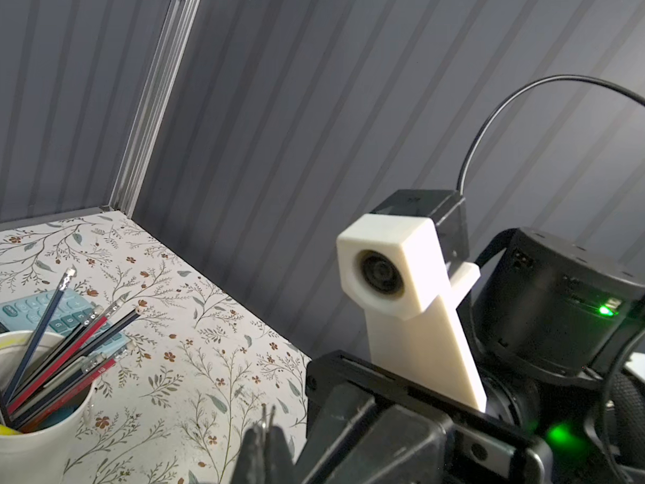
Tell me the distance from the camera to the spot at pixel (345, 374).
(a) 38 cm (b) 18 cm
b
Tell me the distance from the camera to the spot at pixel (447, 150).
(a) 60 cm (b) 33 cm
a
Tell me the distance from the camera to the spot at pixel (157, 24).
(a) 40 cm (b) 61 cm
b
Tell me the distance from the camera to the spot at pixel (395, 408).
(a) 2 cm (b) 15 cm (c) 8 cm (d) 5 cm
b
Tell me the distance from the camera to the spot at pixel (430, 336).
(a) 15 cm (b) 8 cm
a
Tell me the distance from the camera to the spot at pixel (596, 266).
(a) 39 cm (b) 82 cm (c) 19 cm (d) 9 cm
c
